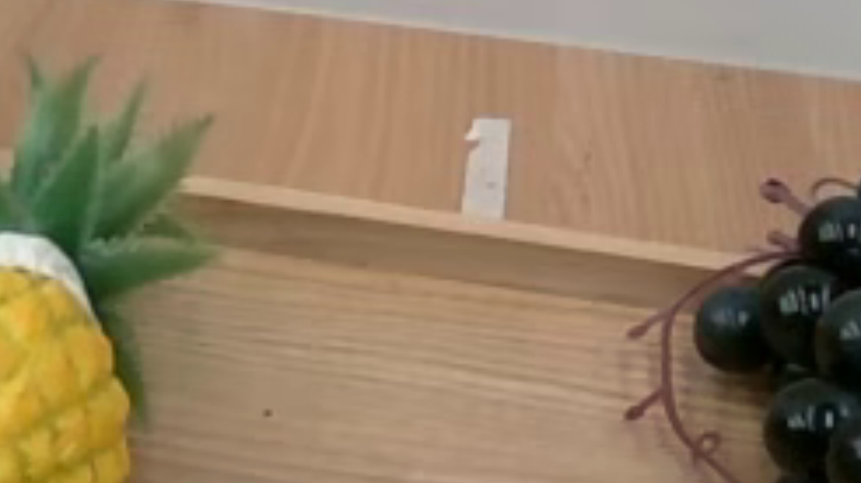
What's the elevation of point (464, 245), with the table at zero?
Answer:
0.8 inches.
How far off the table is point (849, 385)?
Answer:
2.0 inches.
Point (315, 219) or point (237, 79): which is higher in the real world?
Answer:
Point (315, 219).
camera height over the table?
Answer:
8.7 inches.
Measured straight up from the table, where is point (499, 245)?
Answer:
0.8 inches.
